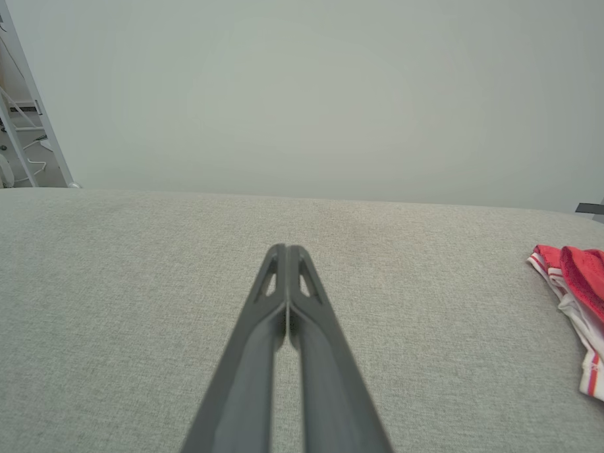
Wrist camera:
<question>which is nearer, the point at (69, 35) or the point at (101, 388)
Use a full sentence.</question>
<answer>Of the point at (69, 35) and the point at (101, 388), the one in front from the camera's view is the point at (101, 388).</answer>
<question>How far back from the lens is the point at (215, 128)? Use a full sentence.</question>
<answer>The point at (215, 128) is at a depth of 0.610 meters.</answer>
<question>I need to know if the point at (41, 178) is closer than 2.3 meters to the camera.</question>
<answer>yep</answer>
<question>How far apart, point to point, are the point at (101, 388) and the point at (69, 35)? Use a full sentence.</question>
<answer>distance from the point at (101, 388) to the point at (69, 35) is roughly 0.656 meters</answer>
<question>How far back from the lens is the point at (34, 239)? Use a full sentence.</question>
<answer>Relative to the camera, the point at (34, 239) sits at a depth of 0.335 meters.</answer>
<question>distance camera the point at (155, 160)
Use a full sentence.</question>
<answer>From the lens, the point at (155, 160) is about 0.671 meters away.</answer>
